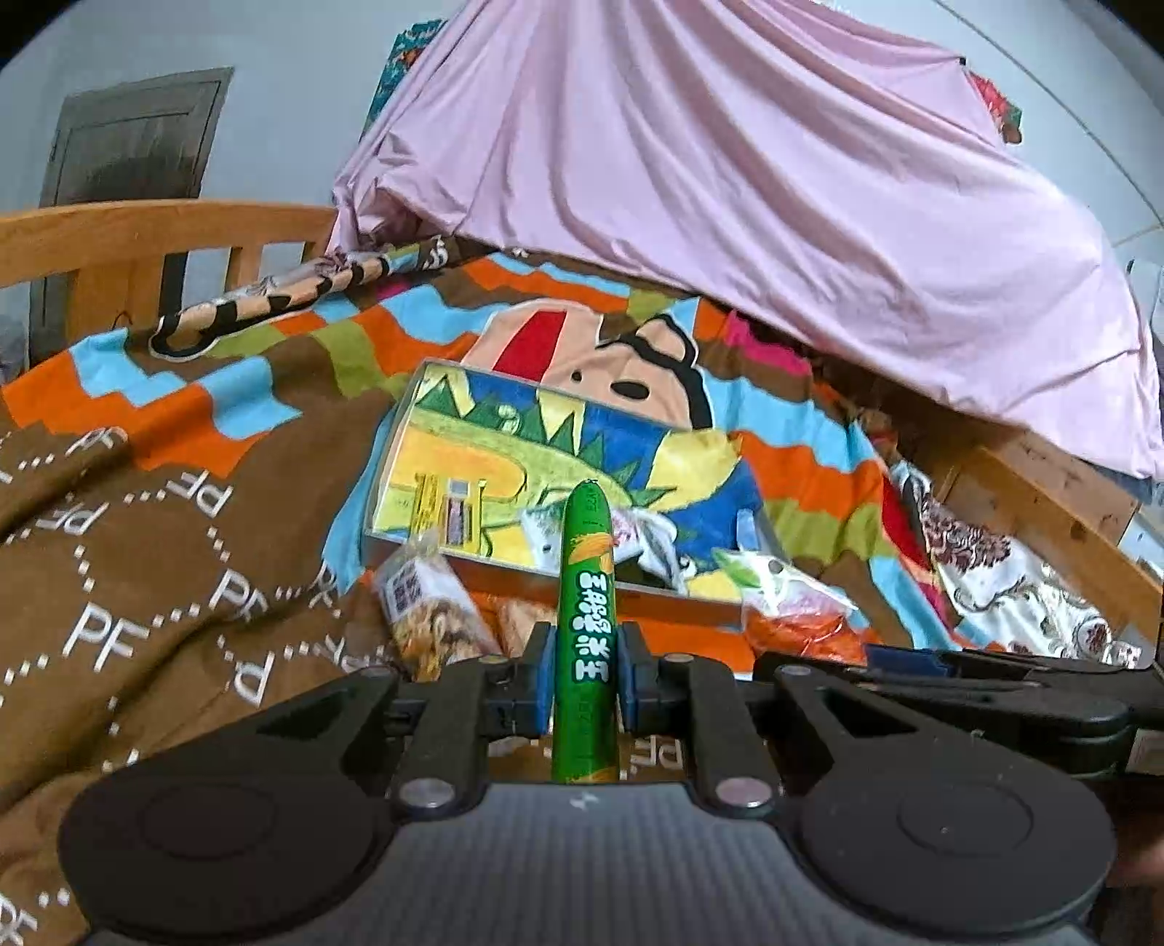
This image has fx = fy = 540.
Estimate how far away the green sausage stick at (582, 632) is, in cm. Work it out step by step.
Actual span ≈ 1.6 cm
Opposite edges: (557, 632), (615, 632)
Span in pixels = 615 - 557 = 58 px
Depth = focal length * actual span / span in pixels = 540 * 1.6 / 58 = 14.9 cm
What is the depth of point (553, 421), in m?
0.545
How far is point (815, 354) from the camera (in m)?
0.769
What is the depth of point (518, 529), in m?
0.424
